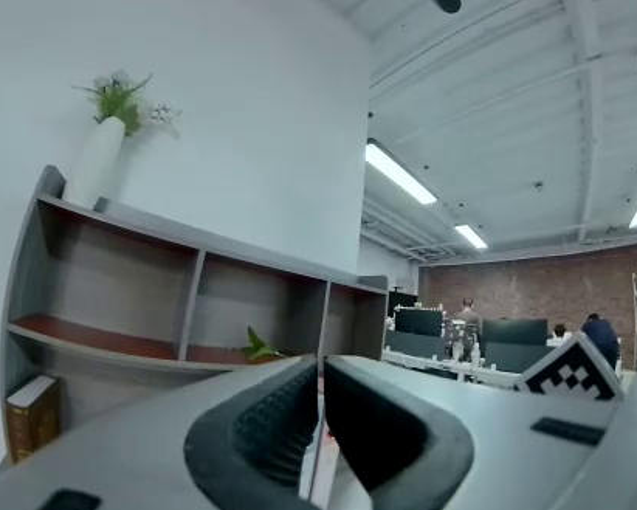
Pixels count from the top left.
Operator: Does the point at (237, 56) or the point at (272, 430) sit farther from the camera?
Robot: The point at (237, 56).
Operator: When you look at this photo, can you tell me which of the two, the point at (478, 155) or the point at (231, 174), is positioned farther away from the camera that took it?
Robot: The point at (478, 155), I'd say.
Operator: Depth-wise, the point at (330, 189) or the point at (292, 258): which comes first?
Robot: Should be the point at (292, 258).
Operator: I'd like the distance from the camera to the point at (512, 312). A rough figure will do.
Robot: Roughly 3803 millimeters.
